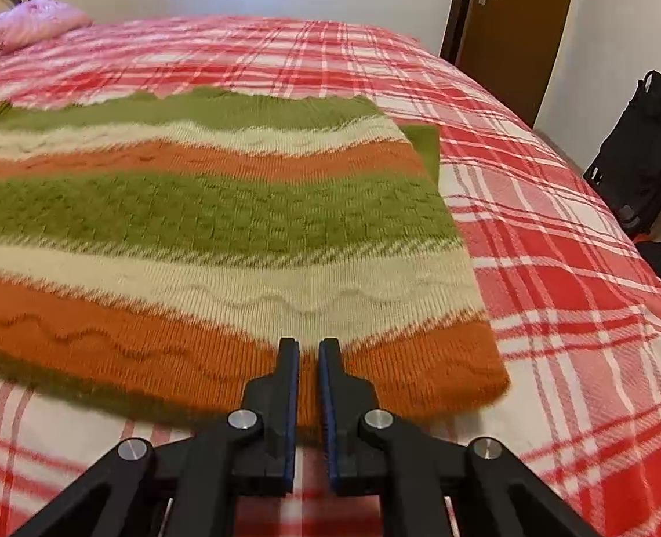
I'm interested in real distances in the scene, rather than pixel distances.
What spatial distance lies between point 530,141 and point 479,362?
35.5 cm

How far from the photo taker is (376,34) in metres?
0.80

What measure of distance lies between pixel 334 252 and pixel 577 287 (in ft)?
0.49

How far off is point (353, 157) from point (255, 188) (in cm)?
6.2

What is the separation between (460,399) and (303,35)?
0.83m

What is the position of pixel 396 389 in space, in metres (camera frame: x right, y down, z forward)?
(0.022, 0.041, 0.114)

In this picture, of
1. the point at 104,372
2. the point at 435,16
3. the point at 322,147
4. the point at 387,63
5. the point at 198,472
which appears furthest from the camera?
the point at 435,16

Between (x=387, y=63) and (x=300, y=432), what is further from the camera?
(x=387, y=63)

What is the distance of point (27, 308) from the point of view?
110 mm

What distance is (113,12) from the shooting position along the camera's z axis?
1.56 metres

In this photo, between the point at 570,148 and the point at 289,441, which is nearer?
the point at 289,441

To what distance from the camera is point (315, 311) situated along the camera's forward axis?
0.453 ft

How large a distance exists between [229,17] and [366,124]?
1.14 metres

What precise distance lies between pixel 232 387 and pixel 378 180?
0.413 ft

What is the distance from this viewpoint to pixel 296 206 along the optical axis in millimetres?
172

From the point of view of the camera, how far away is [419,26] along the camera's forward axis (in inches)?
73.91

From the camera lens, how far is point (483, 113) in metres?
0.40

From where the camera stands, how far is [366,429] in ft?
0.25

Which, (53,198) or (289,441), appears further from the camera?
(53,198)

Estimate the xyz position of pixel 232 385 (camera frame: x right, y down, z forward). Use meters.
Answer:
(-0.032, 0.040, 0.113)

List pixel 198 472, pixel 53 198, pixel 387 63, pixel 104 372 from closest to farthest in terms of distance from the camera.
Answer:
1. pixel 198 472
2. pixel 104 372
3. pixel 53 198
4. pixel 387 63

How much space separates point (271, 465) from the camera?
69mm

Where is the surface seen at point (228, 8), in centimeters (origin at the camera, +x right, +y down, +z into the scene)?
(-60.5, -161.1, 171.3)
